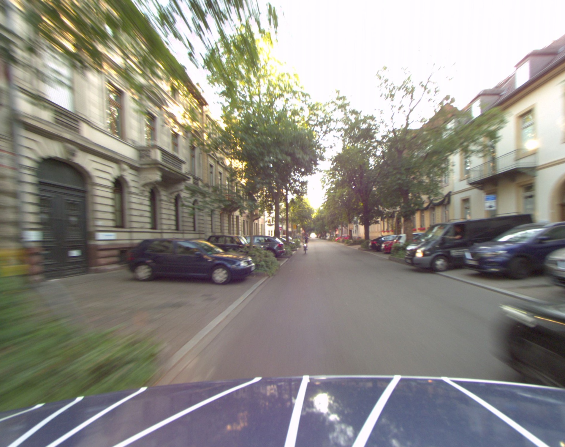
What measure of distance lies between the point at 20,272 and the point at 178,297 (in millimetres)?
4665

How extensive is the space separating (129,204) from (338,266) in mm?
10672

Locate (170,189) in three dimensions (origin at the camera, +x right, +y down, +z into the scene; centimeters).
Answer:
(-622, -184, 1617)

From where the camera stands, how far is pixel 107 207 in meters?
11.7

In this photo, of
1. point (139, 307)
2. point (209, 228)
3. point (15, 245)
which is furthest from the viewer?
point (209, 228)

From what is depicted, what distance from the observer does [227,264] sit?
859 cm

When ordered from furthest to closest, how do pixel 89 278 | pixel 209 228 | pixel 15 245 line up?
pixel 209 228 > pixel 89 278 > pixel 15 245

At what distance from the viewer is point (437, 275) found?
384 inches

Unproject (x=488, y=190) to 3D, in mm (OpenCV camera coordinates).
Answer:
(13364, -2142, 16447)

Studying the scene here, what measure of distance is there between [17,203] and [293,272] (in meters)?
9.29

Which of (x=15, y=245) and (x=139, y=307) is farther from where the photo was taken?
(x=15, y=245)

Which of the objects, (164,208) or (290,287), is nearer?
(290,287)

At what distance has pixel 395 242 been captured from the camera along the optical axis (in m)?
18.0

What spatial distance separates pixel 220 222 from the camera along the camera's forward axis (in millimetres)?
25007

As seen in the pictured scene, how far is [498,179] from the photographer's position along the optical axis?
581 inches

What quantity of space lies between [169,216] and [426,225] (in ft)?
75.7

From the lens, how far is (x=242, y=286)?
9.01m

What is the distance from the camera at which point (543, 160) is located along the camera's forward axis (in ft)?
40.6

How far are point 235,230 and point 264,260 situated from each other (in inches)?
694

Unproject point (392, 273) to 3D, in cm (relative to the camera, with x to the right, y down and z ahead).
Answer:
(492, 221, 1144)

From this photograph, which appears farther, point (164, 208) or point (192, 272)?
point (164, 208)

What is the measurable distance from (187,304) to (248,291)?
2034mm

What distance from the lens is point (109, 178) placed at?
1193 centimetres
